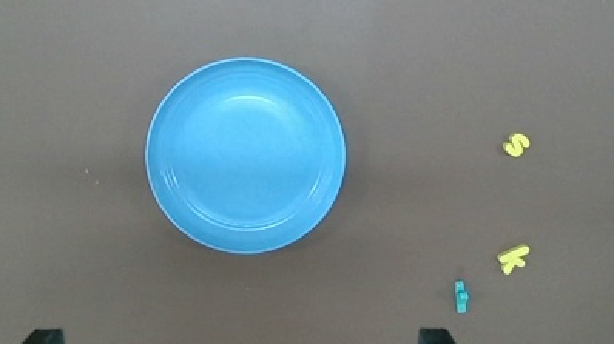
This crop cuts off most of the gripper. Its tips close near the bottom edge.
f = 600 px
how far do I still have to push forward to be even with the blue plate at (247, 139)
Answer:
44.6 centimetres
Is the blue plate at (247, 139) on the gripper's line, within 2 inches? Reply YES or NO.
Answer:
YES
